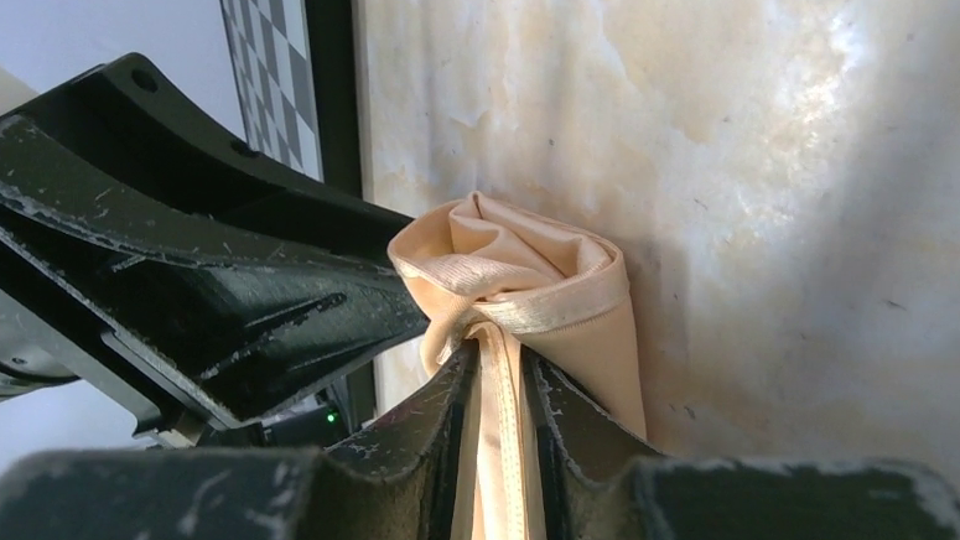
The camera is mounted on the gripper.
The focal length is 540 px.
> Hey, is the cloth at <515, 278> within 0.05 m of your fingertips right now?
Yep
